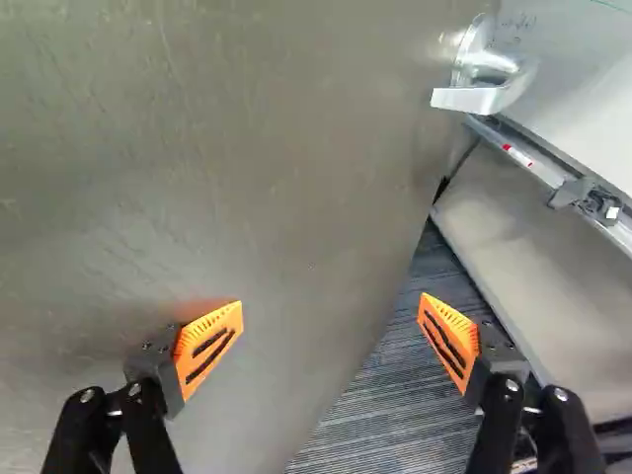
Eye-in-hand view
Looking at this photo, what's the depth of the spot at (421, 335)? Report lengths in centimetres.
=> 103.7
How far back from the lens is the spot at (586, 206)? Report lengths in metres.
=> 0.556
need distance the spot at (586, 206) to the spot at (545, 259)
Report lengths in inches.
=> 15.4
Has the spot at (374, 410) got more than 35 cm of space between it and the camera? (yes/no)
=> yes
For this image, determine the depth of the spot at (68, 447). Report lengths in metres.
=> 0.076
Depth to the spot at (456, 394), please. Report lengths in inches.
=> 35.0
